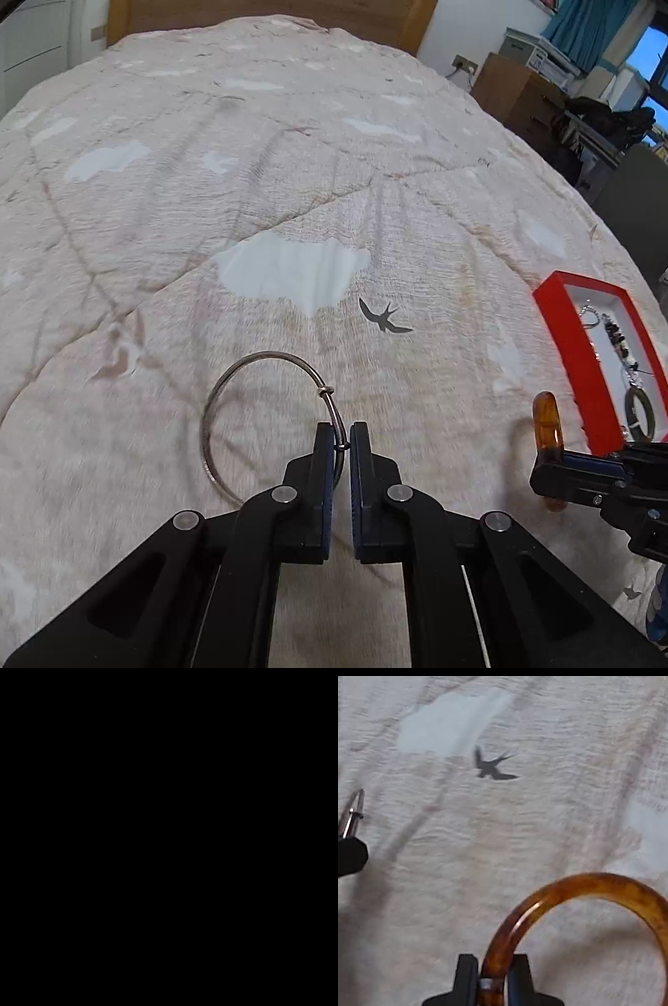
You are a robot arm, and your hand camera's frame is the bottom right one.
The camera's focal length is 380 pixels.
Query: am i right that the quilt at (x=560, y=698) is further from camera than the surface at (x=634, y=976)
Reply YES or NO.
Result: YES
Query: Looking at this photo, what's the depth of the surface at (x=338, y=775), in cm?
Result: 28 cm
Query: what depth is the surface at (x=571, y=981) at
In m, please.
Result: 0.14 m
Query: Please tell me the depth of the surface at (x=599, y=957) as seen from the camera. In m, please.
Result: 0.14 m
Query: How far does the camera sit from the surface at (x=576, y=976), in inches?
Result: 5 in
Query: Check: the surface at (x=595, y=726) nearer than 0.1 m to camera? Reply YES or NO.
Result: NO
